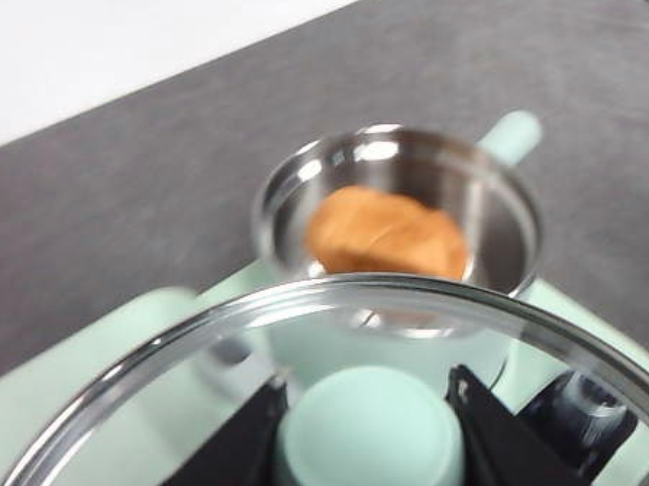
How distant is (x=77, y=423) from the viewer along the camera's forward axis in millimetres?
150

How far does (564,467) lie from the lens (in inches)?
3.32

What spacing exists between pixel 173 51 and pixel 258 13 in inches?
4.42

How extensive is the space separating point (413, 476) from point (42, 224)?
0.522 metres

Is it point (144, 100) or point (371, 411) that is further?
point (144, 100)

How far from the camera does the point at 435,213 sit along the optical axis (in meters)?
0.360

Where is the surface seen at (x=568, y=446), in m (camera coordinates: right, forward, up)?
(0.129, 0.342, -0.108)

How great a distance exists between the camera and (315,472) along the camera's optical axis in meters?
0.093

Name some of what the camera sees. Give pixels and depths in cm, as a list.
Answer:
- potato (386, 236): 34.7 cm

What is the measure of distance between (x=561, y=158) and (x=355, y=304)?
0.497 meters

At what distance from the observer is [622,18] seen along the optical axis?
81.1 cm

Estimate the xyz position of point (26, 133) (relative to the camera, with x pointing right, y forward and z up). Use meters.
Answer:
(-0.279, 0.641, 0.103)

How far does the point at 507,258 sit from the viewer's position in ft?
1.204

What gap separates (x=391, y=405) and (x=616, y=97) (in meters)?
0.682

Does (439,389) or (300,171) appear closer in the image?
(439,389)

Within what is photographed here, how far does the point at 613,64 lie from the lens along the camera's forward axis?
28.90 inches

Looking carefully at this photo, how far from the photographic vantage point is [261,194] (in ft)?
1.153

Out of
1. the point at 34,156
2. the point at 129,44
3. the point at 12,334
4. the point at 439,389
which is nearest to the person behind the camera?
the point at 439,389
